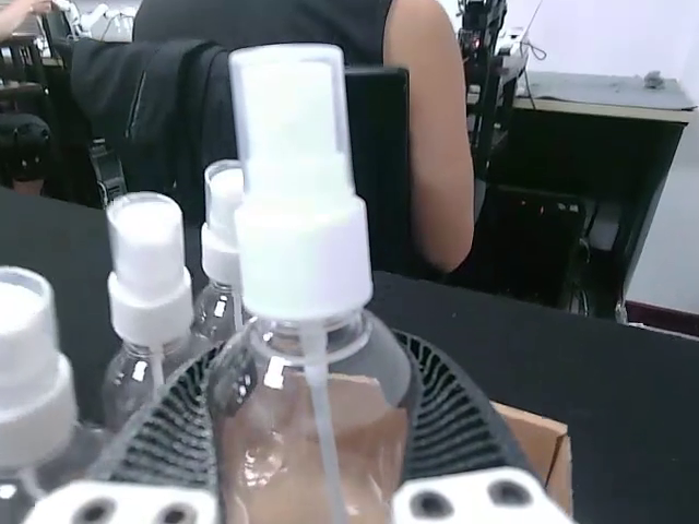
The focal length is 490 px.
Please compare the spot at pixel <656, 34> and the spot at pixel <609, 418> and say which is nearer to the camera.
the spot at pixel <609, 418>

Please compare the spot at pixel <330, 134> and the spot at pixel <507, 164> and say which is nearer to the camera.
the spot at pixel <330, 134>

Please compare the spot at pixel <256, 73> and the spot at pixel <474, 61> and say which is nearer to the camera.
the spot at pixel <256, 73>

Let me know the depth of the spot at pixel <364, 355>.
4.1 inches

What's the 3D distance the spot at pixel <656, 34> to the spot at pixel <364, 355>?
70.1 inches

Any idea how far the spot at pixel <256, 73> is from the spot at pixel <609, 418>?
10.3 inches

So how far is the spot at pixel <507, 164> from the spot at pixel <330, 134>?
65.9 inches

